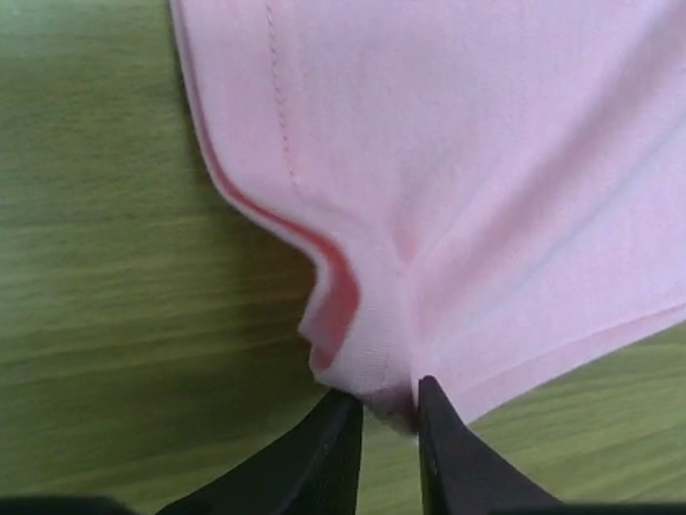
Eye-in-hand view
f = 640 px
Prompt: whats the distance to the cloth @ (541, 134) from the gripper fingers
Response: 7.4 centimetres.

